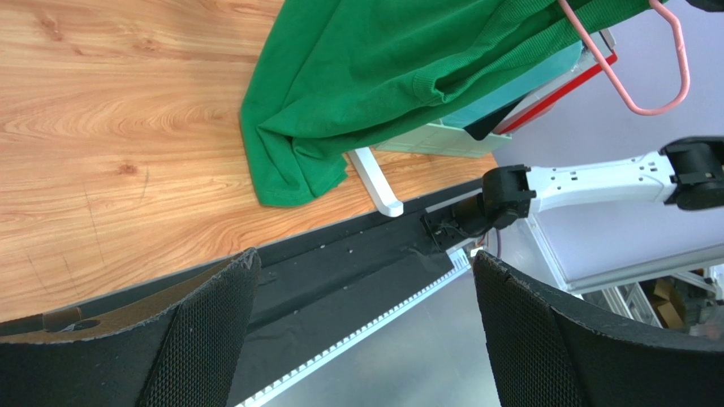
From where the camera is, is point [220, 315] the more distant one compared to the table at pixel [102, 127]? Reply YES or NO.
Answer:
NO
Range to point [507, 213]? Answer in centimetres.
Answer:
56.3
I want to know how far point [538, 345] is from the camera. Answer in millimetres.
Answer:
91
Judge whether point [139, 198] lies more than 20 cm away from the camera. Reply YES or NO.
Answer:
YES
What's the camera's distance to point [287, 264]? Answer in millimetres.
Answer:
440
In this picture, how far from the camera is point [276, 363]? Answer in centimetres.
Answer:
38.5
